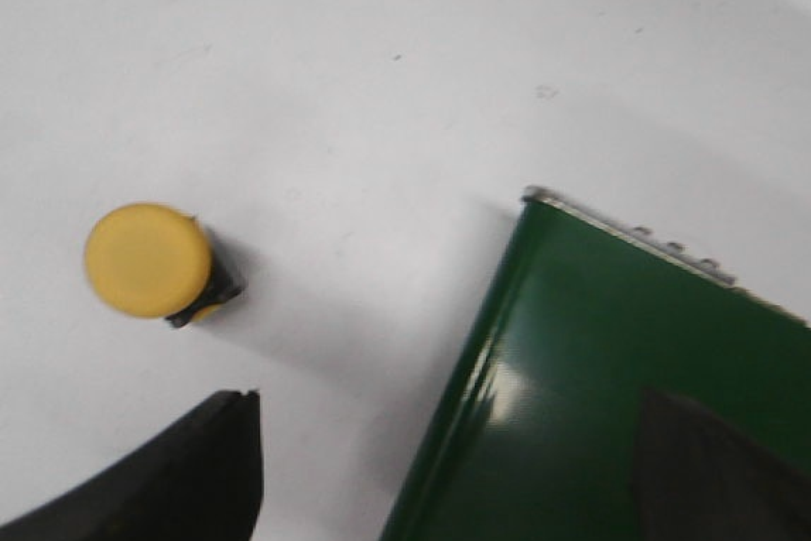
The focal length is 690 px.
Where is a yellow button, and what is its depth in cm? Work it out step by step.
Position in the image: (146, 250)
Edge pixels: (148, 204), (148, 317)
Size in pixels = 317 - 204 = 113 px
Physical size ≈ 3.7 cm
Depth = focal length * physical size / size in pixels = 690 * 3.7 / 113 = 22.6 cm
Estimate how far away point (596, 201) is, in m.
0.32
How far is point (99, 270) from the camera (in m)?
0.22
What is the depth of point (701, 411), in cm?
10.7
